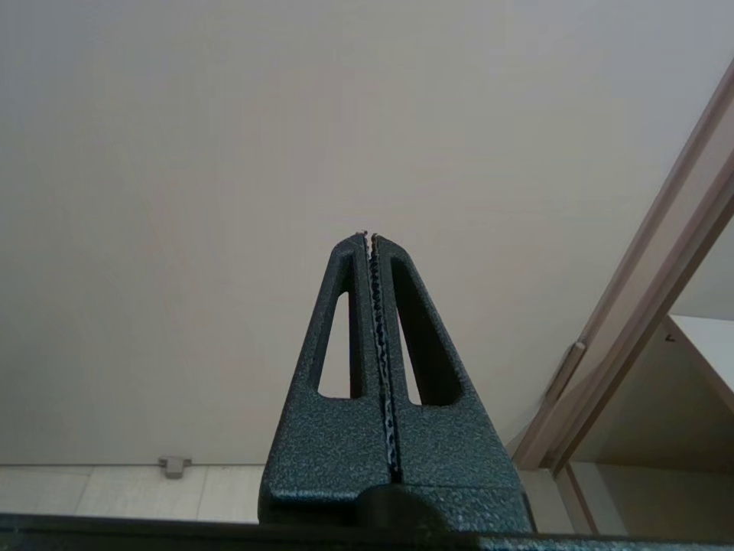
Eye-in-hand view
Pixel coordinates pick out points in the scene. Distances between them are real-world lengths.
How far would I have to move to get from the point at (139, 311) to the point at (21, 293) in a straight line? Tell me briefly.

~14.9 cm

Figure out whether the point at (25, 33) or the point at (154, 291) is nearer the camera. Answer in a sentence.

It looks like the point at (25, 33) is nearer.

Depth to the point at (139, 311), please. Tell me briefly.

Roughly 62.0 cm from the viewpoint.

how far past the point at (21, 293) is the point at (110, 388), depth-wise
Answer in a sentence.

The gap is 12.2 cm.

